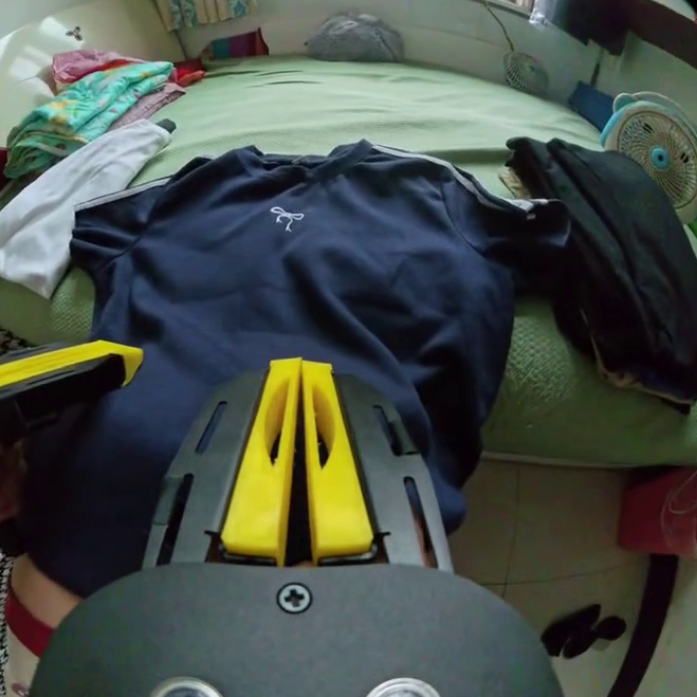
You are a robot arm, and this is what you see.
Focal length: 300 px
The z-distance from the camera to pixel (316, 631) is 3.6 cm.
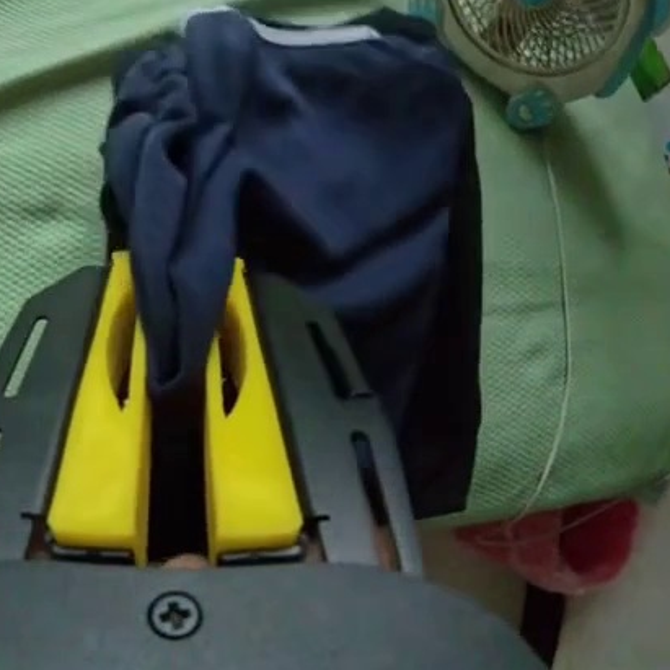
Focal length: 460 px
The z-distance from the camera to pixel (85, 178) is 31.4 cm.
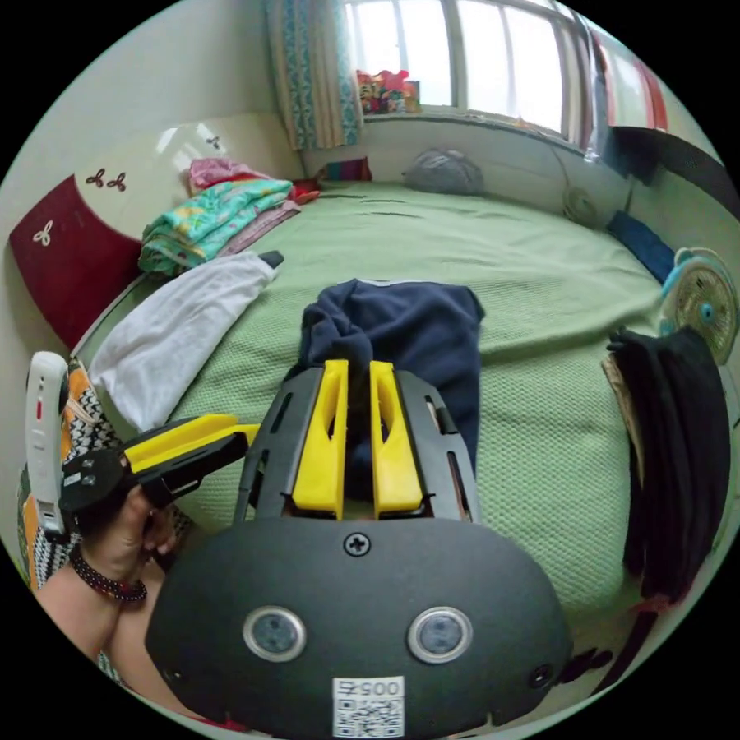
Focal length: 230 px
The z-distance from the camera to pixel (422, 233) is 52.9 cm.
